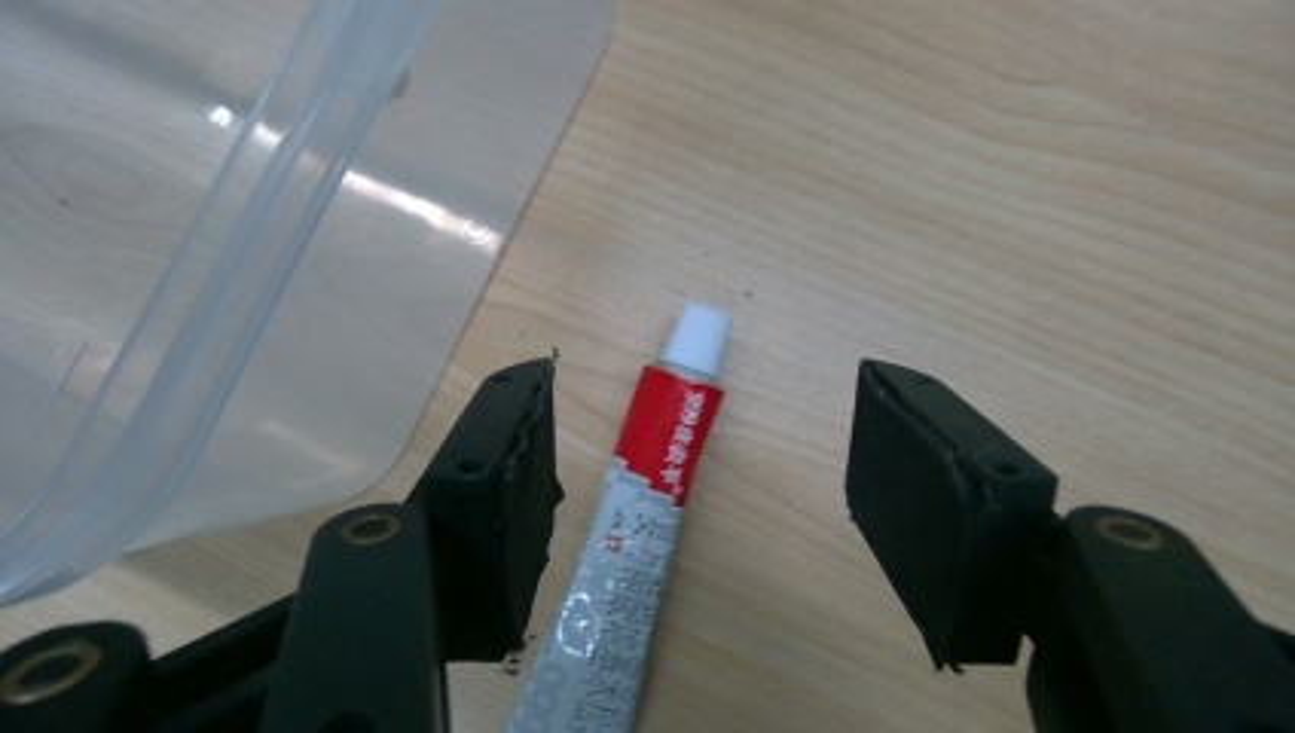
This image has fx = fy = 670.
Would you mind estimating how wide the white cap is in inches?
0.5 inches
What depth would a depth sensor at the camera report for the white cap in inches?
6.5 inches
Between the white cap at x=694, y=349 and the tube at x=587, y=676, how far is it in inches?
3.2 inches
